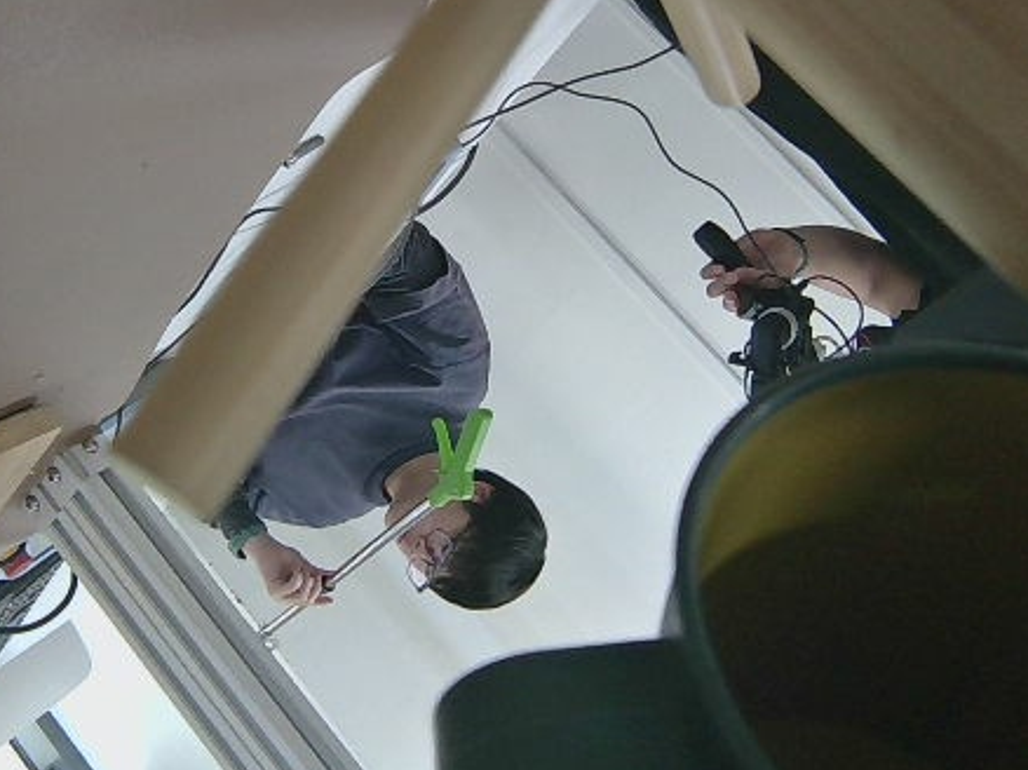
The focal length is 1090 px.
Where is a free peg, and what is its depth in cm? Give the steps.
Position in the image: (386, 137)
Edges: (347, 115), (435, 173)
Span in pixels = √((435 - 347)² + (173 - 115)²) = 105 px
Physical span ≈ 1.0 cm
Distance from the camera = focal length · physical span / span in pixels = 1090 · 1.0 / 105 = 10.4 cm
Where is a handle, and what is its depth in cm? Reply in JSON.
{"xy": [569, 719], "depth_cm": 11.3}
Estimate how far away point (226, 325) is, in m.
0.097
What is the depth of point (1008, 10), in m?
0.104
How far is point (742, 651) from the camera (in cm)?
15.8
